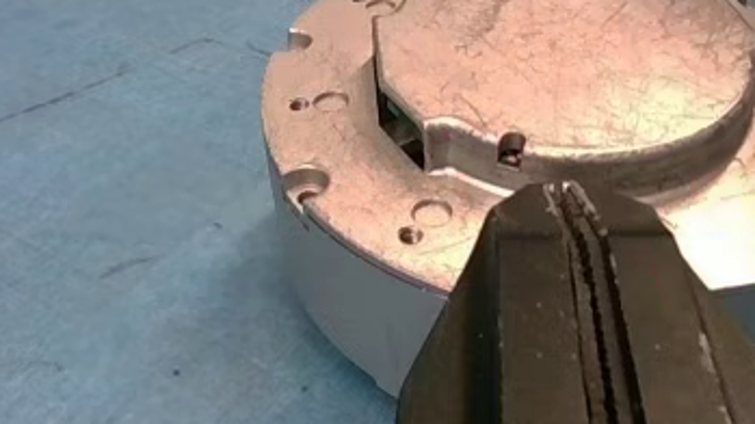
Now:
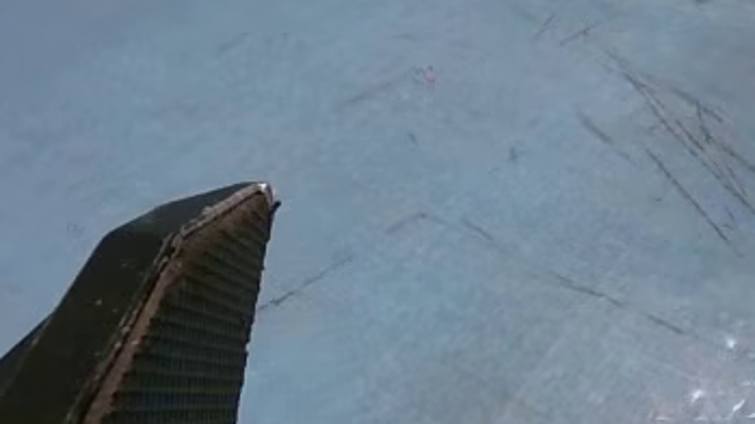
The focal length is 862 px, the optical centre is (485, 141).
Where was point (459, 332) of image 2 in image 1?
[225, 127]
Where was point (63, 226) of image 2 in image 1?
out of view
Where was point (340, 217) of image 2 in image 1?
[125, 40]
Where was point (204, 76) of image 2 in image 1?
out of view
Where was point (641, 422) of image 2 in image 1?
hidden
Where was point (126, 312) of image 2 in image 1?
on the gripper
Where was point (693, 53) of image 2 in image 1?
out of view
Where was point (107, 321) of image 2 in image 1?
on the gripper
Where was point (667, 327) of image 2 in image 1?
hidden
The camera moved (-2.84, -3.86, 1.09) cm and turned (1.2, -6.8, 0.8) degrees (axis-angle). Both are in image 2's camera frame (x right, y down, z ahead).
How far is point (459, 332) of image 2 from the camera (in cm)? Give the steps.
Match in image 1: (225, 127)
Lens distortion: small
Corrected for the turn = (225, 127) rotated by (-1.2, 6.8, -0.8) degrees = (333, 148)
Disparity in y = 148 − 332 = -184 px
Pixels from centre = 148 − 141 = 7 px
Depth = (focal length × move down − pixels from centre × move ahead) ÷ disparity = (862 × (-3.86) − 7 × 1.09) ÷ (-184) = (-3327.32 − 7.63) ÷ (-184) = -3334.95 ÷ (-184) = 18.1 cm
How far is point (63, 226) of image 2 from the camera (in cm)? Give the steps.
Match in image 1: out of view, so can't triangulate
Estimated depth ≈ 21.2 cm
